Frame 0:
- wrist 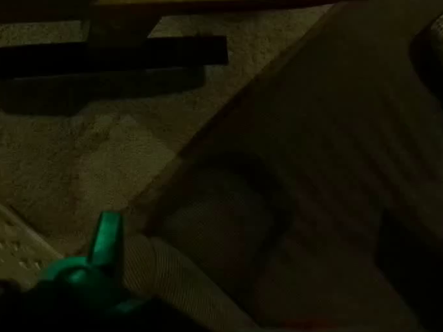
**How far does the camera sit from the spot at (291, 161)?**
roughly 0.928 metres

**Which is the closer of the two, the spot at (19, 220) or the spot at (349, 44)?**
the spot at (349, 44)

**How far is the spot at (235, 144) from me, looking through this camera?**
roughly 0.933 metres

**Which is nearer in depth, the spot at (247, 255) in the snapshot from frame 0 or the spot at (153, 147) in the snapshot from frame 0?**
the spot at (247, 255) in the snapshot from frame 0

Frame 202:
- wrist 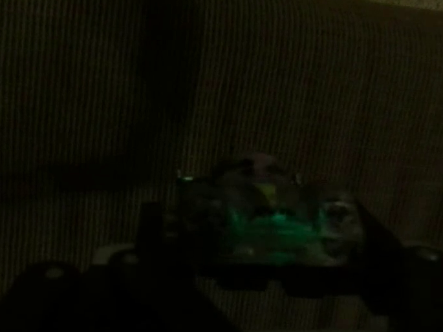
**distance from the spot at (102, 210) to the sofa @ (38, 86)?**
roughly 0.123 metres

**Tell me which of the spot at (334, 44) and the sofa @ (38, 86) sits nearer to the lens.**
the sofa @ (38, 86)

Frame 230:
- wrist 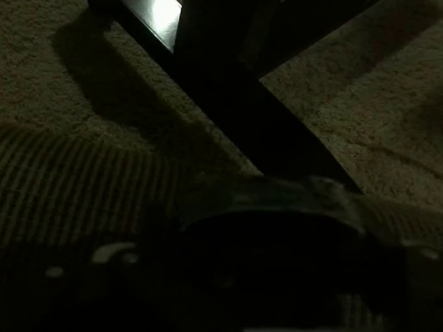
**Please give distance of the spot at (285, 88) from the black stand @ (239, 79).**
roughly 0.221 metres

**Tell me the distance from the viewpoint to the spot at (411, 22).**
roughly 1.011 metres

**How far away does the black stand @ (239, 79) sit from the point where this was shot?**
roughly 0.672 metres

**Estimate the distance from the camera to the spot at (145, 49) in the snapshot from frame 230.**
roughly 0.781 metres

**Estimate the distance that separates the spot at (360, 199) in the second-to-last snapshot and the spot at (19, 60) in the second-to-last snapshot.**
roughly 0.340 metres

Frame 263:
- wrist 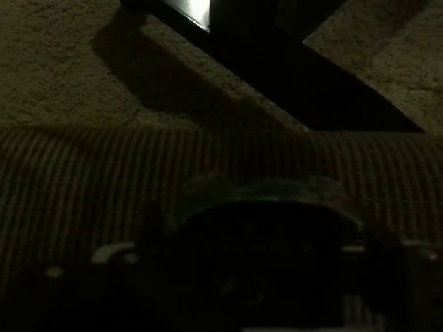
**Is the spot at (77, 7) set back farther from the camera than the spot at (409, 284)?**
yes

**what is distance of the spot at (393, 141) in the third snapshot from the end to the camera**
roughly 0.477 metres

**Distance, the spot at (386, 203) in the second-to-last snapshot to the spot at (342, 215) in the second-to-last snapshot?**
roughly 0.148 metres

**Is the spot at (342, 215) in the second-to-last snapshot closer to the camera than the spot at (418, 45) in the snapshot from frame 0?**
yes

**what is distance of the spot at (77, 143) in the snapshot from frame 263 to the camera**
roughly 0.261 metres

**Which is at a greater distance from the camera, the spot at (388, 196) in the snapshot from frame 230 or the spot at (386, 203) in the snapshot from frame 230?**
the spot at (388, 196) in the snapshot from frame 230

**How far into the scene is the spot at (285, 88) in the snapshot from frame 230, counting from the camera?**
roughly 0.873 metres

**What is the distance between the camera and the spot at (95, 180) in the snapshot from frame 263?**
roughly 0.243 metres

